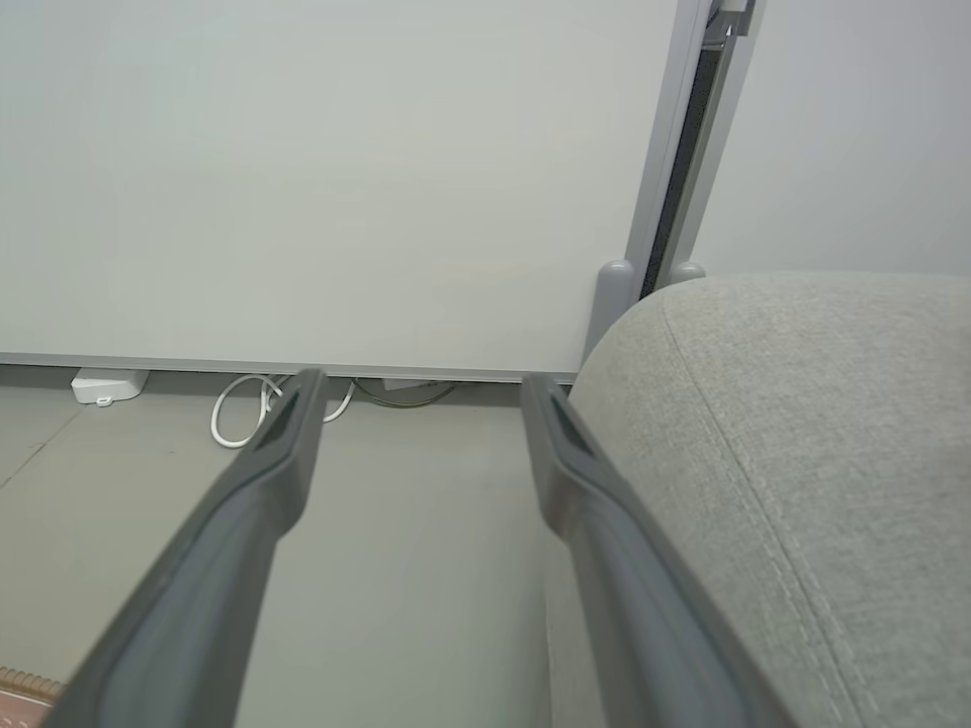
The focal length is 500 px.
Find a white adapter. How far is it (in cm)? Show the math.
Position in the image: (109, 384)
Opposite edges: (71, 386), (141, 389)
Size in the image = sqrt((141 - 71)^2 + (389 - 386)^2) = 70 px
Physical size: about 10.0 cm
Distance from the camera = focal length * physical size / size in the image = 500 * 10.0 / 70 = 71.4 cm
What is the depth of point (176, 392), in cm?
76.6
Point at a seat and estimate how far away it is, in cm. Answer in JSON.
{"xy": [796, 424], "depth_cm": 18.6}
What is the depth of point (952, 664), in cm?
11.1
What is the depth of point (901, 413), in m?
0.175
